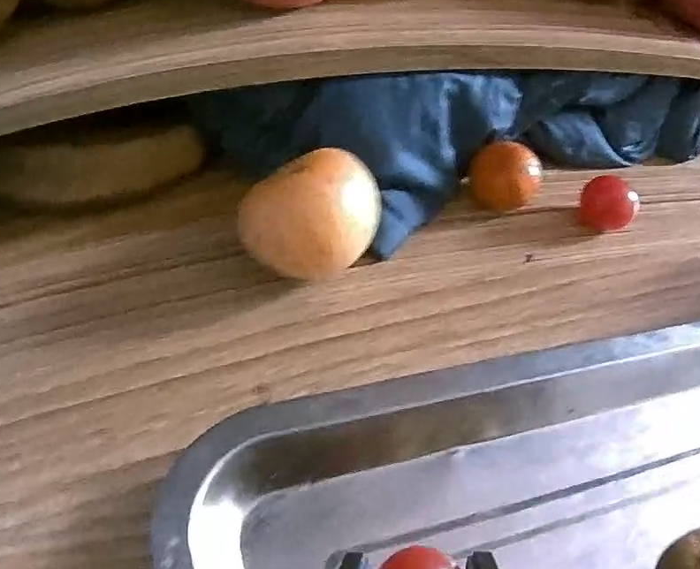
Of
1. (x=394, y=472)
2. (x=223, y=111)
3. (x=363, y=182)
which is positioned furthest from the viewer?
(x=223, y=111)

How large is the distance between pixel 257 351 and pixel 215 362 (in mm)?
14

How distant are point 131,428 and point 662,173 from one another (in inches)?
10.64

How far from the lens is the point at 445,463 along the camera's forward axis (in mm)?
187

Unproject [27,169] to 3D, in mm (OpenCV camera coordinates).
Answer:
(-126, -50, 233)

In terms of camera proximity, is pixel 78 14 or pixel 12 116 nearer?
pixel 12 116

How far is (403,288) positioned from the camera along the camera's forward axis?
0.772 ft

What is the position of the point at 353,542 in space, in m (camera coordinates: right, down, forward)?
(0.000, 0.070, 0.170)

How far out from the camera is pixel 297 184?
0.689 feet

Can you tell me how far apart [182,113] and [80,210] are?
0.06 metres

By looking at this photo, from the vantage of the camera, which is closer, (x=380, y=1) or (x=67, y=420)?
(x=67, y=420)

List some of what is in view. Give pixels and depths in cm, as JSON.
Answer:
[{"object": "crumpled dark-blue cloth", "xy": [498, 125], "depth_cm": 25.7}, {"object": "rectangular shiny metal tray", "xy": [498, 417], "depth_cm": 19.3}, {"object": "curved wooden shelf", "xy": [412, 36], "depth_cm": 23.0}, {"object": "smooth yellow-orange apple-shaped fruit", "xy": [308, 215], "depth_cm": 20.9}, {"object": "tiny red cherry tomato", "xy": [608, 203], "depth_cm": 25.6}, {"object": "wood-grain table", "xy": [74, 400], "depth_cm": 19.4}]

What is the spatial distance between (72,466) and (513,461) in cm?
13.5

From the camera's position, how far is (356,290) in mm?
233

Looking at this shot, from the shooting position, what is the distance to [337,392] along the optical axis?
18.7 cm

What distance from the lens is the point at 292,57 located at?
0.22 m

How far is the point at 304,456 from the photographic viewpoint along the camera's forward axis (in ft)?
0.58

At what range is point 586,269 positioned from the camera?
25.1cm
